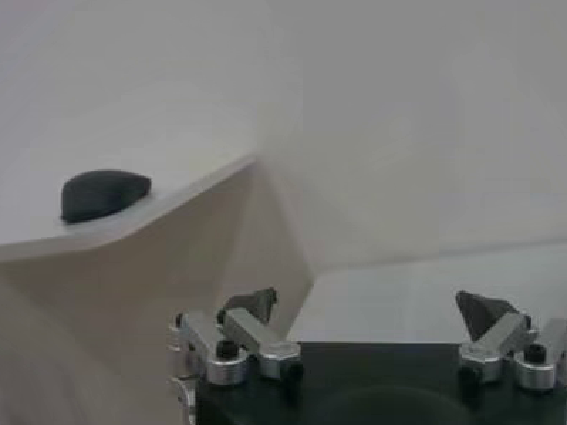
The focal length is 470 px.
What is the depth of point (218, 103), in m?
0.692
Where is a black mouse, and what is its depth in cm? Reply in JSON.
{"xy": [104, 189], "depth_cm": 44.1}
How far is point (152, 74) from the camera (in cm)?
69.7
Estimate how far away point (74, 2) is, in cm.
68.4
